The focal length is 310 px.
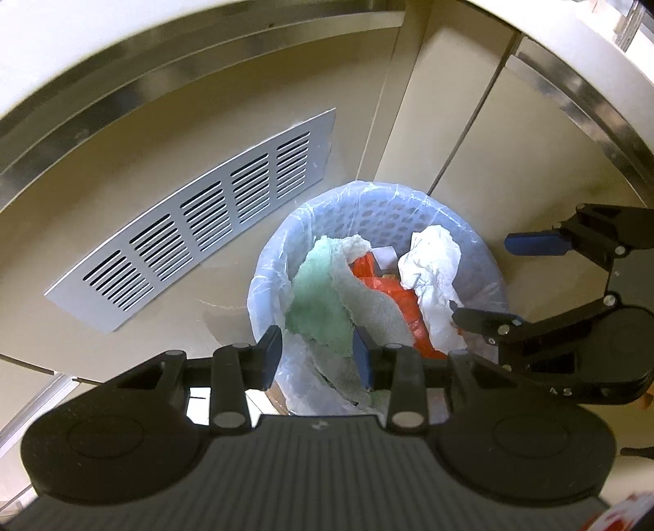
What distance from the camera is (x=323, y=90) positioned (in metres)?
0.180

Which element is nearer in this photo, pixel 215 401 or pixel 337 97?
pixel 215 401

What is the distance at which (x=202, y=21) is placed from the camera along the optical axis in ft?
0.290

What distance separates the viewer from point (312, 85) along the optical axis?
16.9 centimetres

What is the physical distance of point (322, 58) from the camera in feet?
0.508

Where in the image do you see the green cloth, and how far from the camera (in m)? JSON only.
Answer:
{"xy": [322, 297], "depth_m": 0.274}

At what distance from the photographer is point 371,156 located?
0.313 metres

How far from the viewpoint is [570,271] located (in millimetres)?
215

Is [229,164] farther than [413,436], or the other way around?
[229,164]

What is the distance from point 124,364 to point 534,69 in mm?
427

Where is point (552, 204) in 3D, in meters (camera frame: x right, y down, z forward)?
(0.202, -0.046, 0.203)

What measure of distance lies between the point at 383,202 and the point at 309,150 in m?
0.121

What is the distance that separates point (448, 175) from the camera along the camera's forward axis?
282mm

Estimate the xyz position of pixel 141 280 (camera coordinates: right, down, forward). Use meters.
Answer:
(-0.121, 0.015, 0.184)

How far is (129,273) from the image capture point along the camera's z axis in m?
0.170

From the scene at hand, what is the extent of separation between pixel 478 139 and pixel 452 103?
0.039 metres

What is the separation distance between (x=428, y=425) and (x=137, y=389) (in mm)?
72

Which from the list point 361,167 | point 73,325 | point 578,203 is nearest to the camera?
point 73,325
